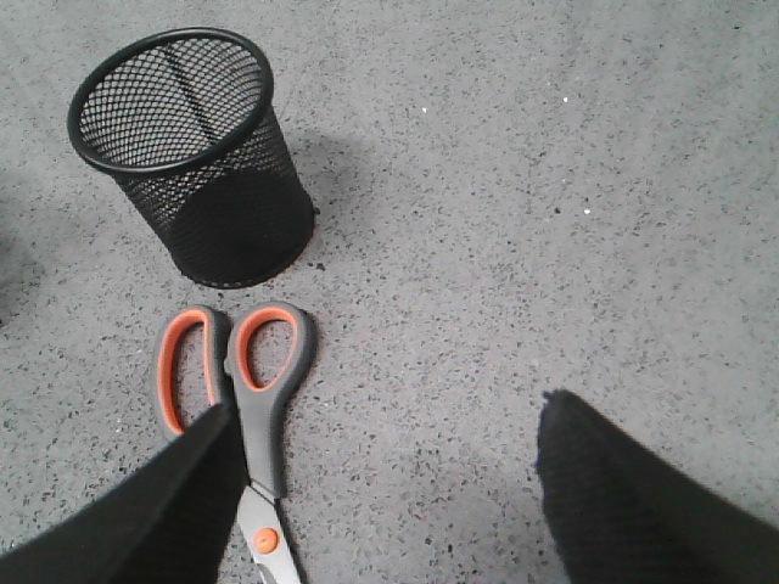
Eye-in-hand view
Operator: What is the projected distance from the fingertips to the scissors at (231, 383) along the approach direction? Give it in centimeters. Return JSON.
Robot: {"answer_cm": 14.9}
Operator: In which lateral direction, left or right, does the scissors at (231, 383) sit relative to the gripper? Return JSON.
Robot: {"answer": "left"}
